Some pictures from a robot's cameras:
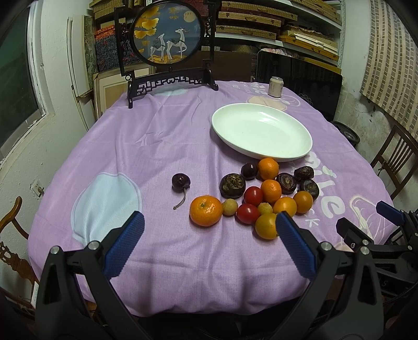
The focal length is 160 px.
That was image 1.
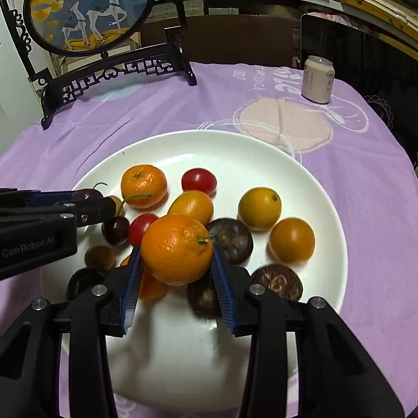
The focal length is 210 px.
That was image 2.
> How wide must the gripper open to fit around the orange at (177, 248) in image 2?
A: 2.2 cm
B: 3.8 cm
B
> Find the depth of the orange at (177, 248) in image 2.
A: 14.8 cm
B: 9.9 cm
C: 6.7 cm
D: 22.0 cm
B
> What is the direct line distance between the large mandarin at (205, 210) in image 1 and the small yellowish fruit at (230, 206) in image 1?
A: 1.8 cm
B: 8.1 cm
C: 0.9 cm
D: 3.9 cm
D
